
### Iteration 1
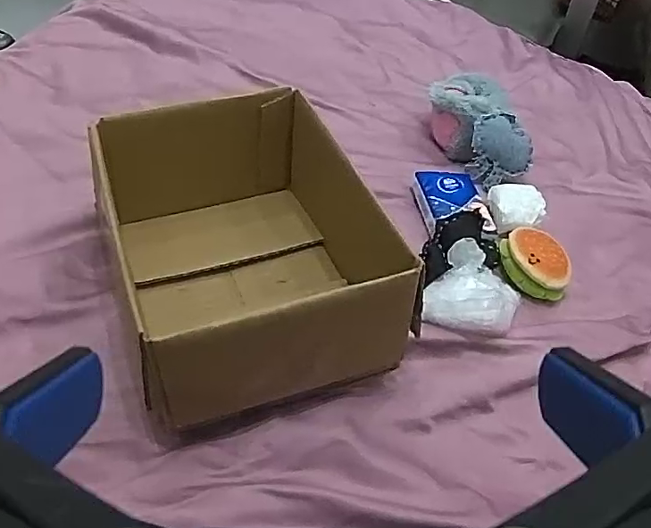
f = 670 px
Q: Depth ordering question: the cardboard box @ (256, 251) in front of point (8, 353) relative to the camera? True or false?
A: false

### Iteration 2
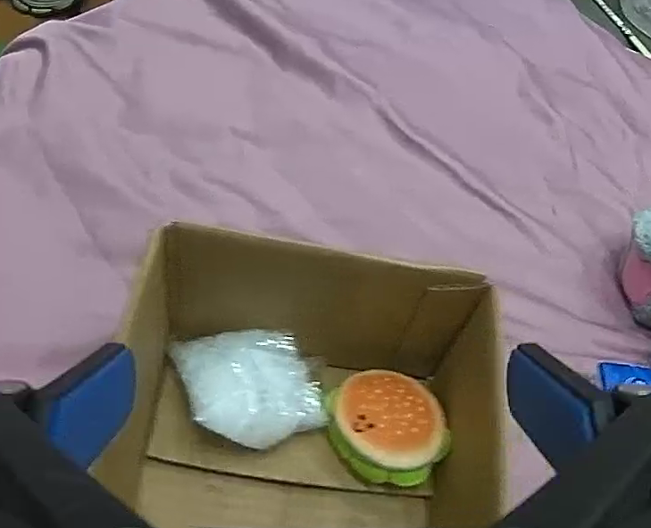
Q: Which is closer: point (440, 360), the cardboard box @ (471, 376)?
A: the cardboard box @ (471, 376)
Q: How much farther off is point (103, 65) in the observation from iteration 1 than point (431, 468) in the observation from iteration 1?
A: 23.8 cm
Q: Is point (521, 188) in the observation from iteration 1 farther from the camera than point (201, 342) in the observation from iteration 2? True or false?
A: true
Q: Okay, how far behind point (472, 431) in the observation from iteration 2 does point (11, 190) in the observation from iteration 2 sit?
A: 9.8 cm
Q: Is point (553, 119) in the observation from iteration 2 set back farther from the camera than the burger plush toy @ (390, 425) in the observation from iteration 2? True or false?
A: true
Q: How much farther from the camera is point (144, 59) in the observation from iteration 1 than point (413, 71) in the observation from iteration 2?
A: 13.2 cm
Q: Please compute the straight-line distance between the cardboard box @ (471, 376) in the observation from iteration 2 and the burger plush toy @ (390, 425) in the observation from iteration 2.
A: 4.4 cm
